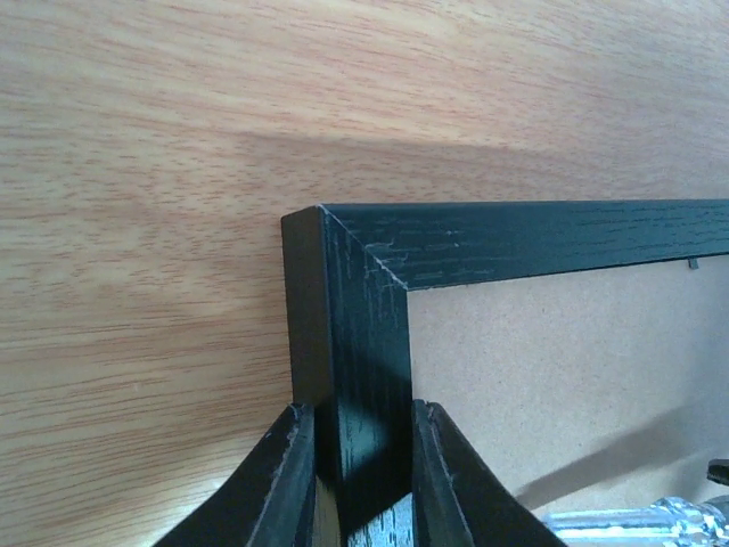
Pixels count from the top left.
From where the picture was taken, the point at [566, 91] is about 15 centimeters away.
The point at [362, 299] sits 9 centimeters from the camera.
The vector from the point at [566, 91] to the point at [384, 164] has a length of 8 centimeters.
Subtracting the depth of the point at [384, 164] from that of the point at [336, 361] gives -3 centimeters.
